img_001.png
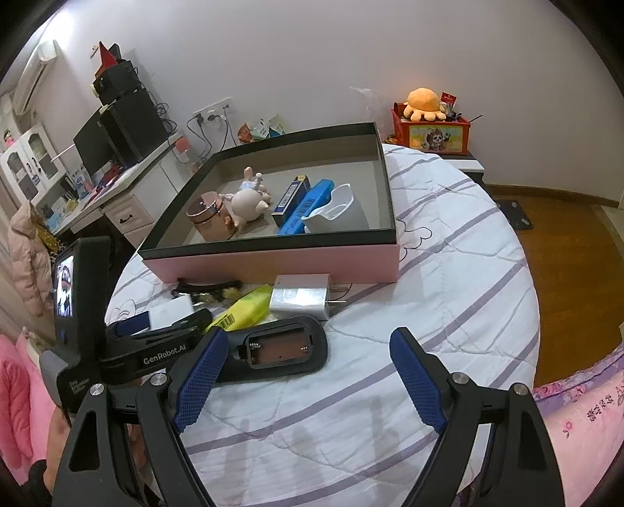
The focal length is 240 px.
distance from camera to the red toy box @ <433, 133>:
31.1 inches
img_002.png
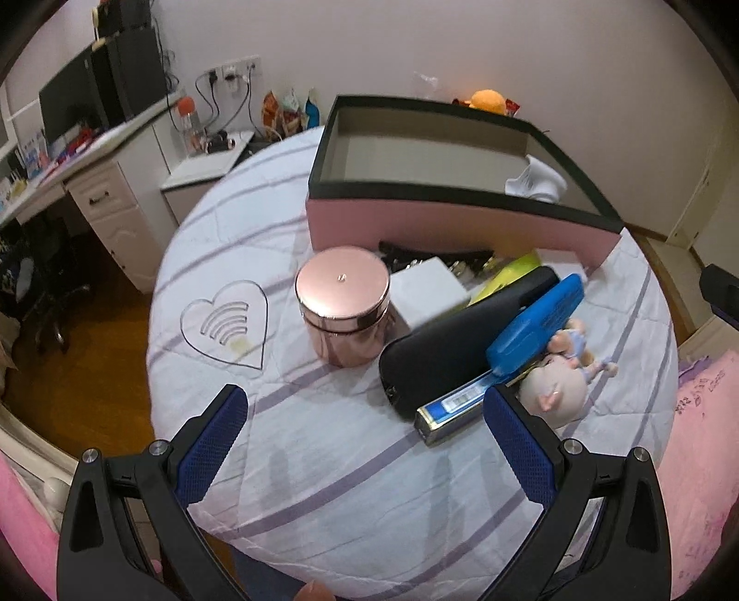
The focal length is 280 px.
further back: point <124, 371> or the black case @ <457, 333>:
point <124, 371>
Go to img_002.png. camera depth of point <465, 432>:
5.4 inches
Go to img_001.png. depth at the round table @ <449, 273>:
7.3 inches
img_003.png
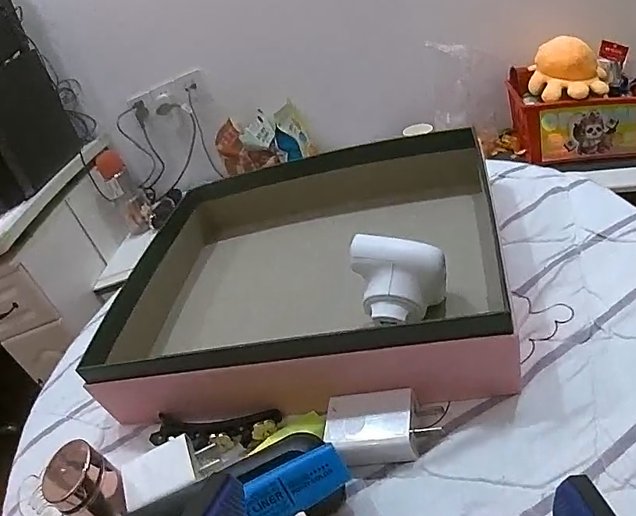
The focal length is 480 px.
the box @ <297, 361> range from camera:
9.9 inches
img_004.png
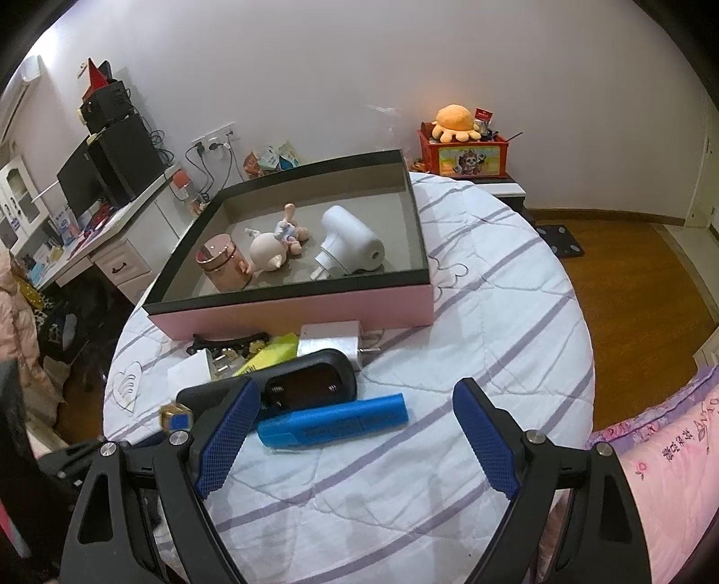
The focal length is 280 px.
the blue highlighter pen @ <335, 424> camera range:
6.4 inches
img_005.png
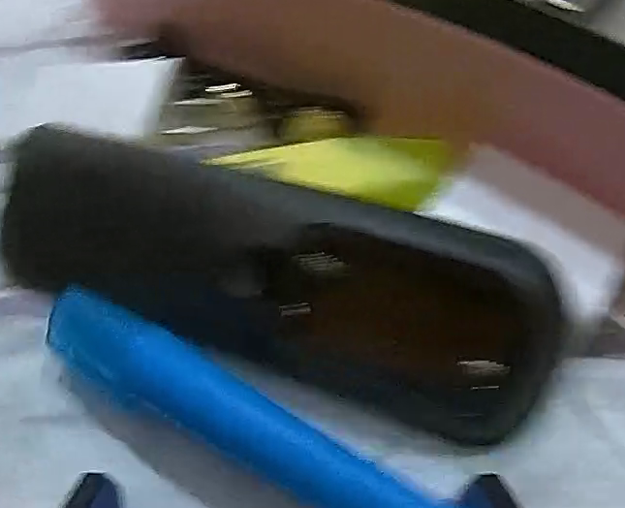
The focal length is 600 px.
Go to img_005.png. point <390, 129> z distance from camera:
7.0 inches
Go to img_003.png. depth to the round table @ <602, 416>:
8.0 inches
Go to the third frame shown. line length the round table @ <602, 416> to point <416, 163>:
10.8 inches
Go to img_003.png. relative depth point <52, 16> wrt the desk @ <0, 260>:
6.7 inches
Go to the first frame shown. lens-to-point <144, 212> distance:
35.9 inches
